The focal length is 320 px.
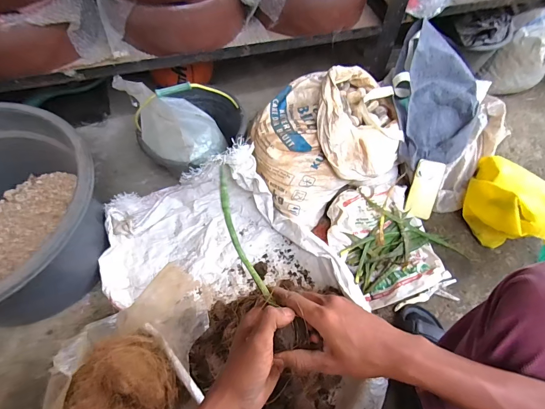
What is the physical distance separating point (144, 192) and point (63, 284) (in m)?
0.329

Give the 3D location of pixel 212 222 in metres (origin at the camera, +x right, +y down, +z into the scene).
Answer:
(-0.167, 0.053, 0.931)

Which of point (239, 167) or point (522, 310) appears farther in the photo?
point (239, 167)

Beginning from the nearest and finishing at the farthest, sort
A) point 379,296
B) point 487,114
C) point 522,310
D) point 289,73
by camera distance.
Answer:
point 522,310
point 379,296
point 487,114
point 289,73

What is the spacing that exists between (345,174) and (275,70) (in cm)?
63.0

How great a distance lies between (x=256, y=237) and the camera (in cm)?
90.9

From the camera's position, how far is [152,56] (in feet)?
2.630

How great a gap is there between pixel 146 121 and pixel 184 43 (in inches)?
8.03

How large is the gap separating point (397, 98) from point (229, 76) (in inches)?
22.85

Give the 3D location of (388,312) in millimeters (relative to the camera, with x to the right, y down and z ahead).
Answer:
(295, 274, 795)

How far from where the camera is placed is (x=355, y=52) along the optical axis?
48.31 inches

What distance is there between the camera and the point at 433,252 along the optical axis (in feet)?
2.820

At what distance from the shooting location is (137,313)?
731 millimetres

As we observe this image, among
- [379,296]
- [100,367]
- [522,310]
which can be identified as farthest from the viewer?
[379,296]

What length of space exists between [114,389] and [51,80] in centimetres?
66.9

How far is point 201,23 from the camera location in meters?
0.780

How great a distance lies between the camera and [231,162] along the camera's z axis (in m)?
0.788

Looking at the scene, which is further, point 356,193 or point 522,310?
point 356,193

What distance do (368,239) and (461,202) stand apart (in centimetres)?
30.3

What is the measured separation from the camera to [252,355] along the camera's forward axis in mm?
307

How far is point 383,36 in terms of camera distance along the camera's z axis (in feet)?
2.995

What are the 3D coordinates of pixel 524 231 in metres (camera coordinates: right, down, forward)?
(0.581, 0.063, 0.713)

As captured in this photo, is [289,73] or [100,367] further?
[289,73]
